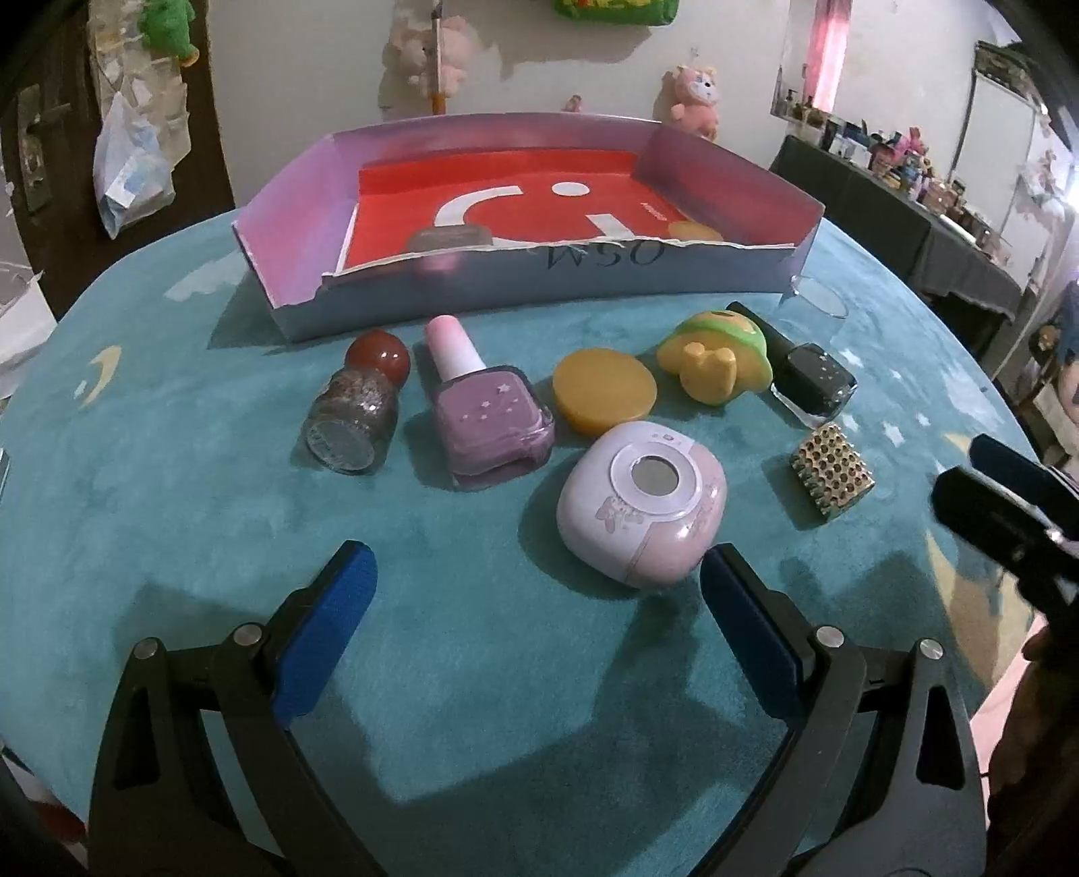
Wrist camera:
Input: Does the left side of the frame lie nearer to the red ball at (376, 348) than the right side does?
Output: yes
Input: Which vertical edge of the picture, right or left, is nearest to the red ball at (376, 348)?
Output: left
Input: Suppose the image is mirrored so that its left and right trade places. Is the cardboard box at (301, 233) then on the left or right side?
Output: right
